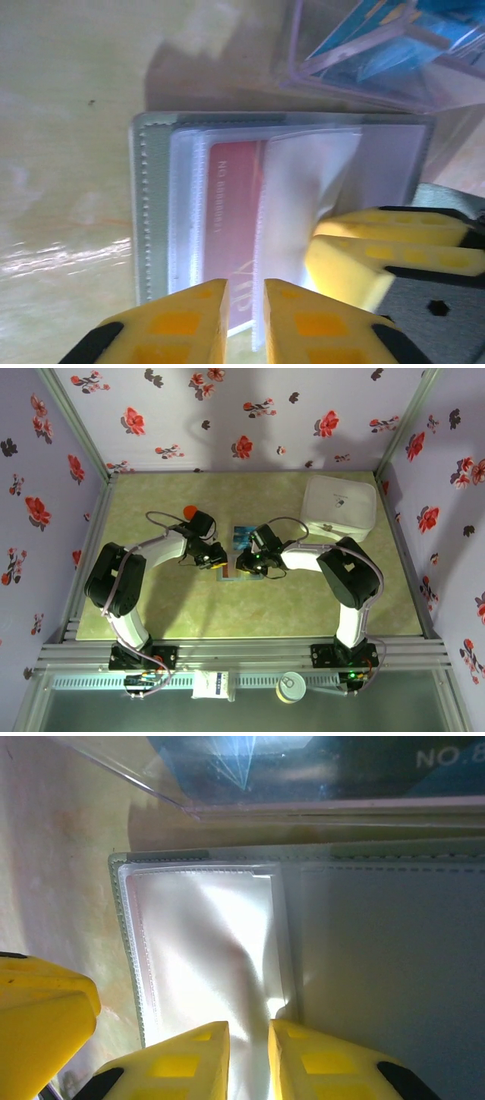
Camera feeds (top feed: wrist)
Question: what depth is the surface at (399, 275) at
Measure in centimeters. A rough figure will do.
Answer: Roughly 10 cm.

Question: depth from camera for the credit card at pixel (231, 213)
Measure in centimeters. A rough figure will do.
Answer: Roughly 11 cm.

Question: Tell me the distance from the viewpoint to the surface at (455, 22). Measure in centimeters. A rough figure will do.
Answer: Roughly 10 cm.

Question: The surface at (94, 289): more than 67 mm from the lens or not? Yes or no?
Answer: Yes.

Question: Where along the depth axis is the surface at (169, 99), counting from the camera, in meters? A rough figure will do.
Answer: Roughly 0.09 m.

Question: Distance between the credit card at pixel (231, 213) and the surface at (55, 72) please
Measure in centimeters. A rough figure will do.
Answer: Roughly 7 cm.

